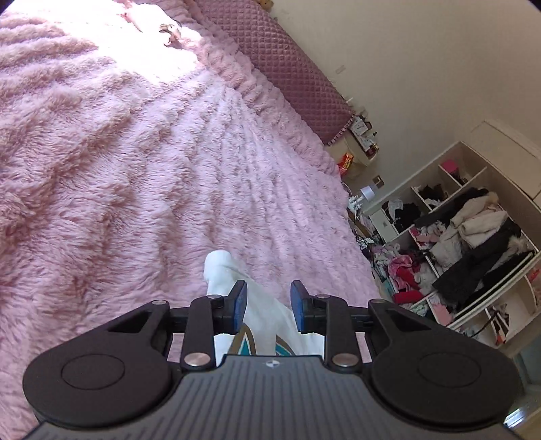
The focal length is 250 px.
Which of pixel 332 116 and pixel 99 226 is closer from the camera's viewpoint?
pixel 99 226

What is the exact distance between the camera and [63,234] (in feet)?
0.50

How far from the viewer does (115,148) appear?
26.4cm

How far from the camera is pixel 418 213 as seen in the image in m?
2.57

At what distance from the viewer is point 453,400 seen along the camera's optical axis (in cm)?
3.6

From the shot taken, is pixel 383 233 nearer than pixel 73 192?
No

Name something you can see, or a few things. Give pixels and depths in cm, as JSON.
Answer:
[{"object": "shaggy pink blanket", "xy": [135, 169], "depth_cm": 27.6}, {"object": "quilted mauve headboard", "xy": [287, 68], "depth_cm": 156.5}, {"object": "garment", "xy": [260, 315], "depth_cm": 25.0}]

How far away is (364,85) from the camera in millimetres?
1909

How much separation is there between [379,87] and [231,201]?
7.230 ft

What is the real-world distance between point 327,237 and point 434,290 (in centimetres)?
176.4

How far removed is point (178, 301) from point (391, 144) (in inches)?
103.60

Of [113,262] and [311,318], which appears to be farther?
[113,262]

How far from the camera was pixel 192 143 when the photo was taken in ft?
1.46

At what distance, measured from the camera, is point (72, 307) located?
0.437 feet

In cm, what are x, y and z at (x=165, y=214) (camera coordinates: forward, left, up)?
(27.1, 12.1, 1.3)

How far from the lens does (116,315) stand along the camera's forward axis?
16.0cm

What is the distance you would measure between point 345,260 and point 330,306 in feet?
2.46

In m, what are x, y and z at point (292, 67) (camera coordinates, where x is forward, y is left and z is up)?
(1.571, -0.152, 1.142)
